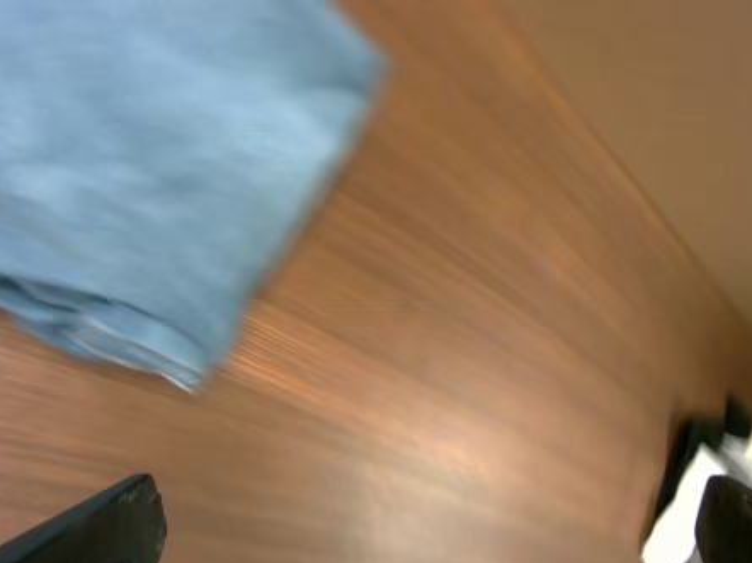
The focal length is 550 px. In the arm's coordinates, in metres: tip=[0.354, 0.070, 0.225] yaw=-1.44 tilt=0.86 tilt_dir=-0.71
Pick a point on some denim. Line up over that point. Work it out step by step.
Denim: at (125, 130)
Spot straight below the gripper: (118, 399)
Error right in the picture ≈ -0.012 m
Error up in the picture ≈ 0.122 m
Picture right, in the arm's axes = (cos(yaw), sin(yaw)) = (cos(-1.44), sin(-1.44)) = (0.130, -0.991)
Picture up, in the arm's axes = (-sin(yaw), cos(yaw)) = (0.991, 0.130)
Move = error right × picture right + error up × picture up = -0.012 × (0.130, -0.991) + 0.122 × (0.991, 0.130) = (0.119, 0.028) m
Goal = tip + move = (0.354, 0.070) + (0.119, 0.028) = (0.473, 0.098) m
Length of the move = √(0.119² + 0.028²) = 0.122 m
Lined up to begin with (within 0.02 m)? 0.122 ≥ 0.02, so no
